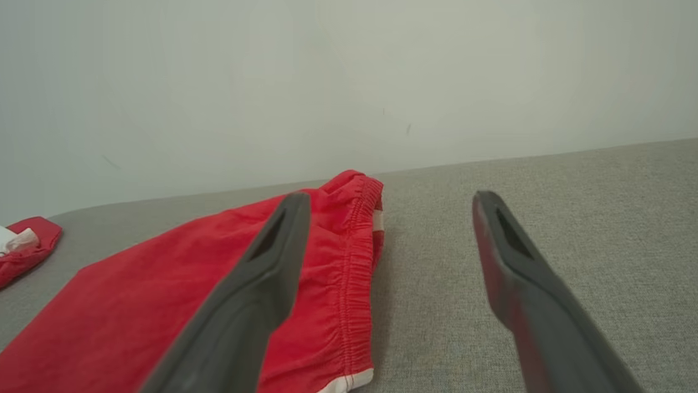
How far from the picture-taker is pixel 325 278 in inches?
8.85

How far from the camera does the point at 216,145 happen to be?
27.92 inches

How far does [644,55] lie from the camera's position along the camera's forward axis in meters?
0.456

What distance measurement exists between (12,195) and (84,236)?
1.786ft

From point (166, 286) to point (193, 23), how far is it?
0.487m

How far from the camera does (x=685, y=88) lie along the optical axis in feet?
1.492

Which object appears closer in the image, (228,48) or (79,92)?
(228,48)

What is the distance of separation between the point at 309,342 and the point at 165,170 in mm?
642

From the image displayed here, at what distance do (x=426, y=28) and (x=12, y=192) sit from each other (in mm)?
891

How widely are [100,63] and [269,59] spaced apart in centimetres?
29.5

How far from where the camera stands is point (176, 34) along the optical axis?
644mm

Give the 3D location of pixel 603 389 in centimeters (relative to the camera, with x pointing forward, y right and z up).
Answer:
(5.6, 3.8, -2.9)

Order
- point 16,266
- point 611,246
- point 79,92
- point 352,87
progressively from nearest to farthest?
point 611,246, point 16,266, point 352,87, point 79,92

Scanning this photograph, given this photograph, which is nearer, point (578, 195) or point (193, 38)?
point (578, 195)

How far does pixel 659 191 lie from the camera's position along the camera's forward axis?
0.295 metres

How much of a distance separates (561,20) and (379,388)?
47.8 cm

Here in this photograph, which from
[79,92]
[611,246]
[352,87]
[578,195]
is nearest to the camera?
[611,246]

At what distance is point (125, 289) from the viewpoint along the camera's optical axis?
270 millimetres

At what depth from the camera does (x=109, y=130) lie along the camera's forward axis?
762 mm

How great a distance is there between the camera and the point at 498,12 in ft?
1.613

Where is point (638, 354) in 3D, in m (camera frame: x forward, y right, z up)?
(0.187, 0.147, -0.081)

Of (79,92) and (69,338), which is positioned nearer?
(69,338)

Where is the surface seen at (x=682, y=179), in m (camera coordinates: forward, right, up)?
(0.303, 0.279, 0.014)
